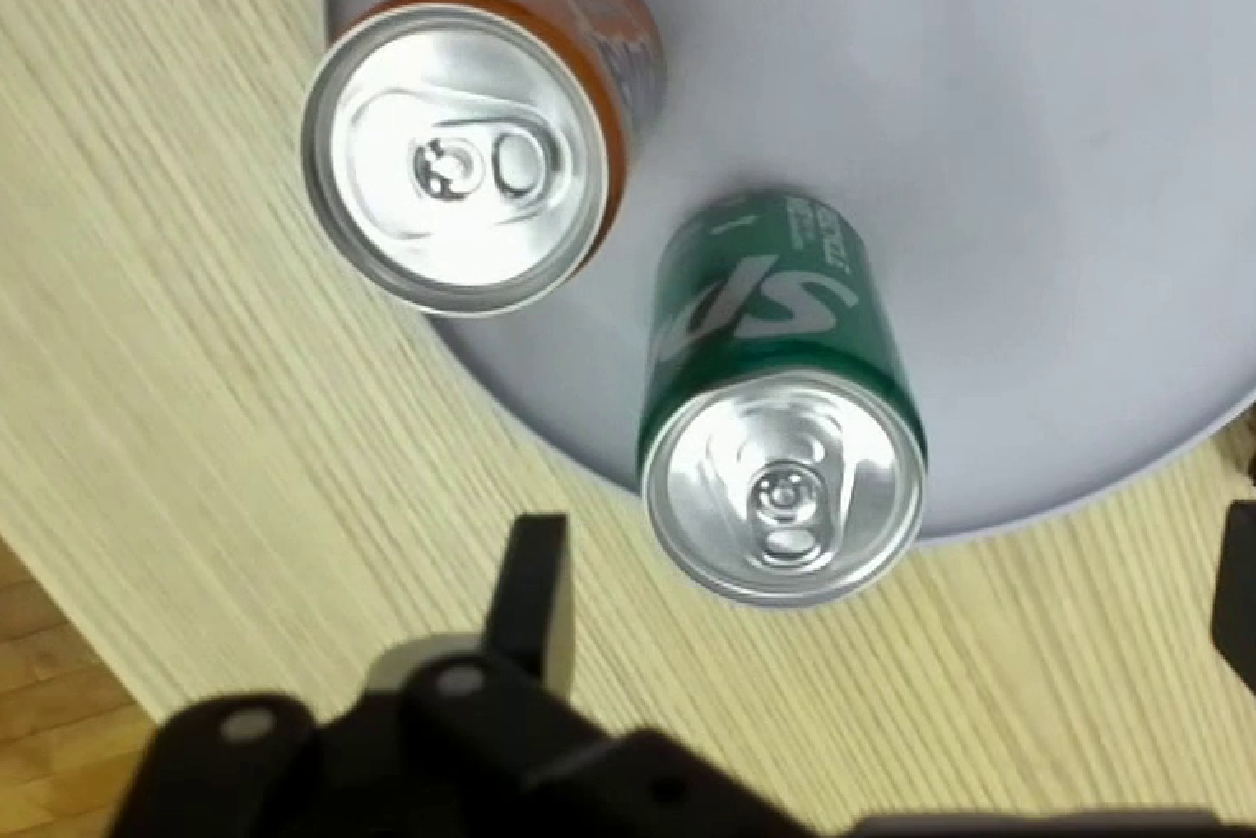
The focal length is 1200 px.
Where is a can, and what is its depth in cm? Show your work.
Pixel: (779, 438)
Opposite edges: (646, 398), (911, 398)
Span in pixels = 911 - 646 = 265 px
True span ≈ 5.0 cm
Depth = focal length * true span / span in pixels = 1200 * 5.0 / 265 = 22.6 cm
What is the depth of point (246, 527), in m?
0.362
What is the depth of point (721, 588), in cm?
23.6
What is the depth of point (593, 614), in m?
0.370
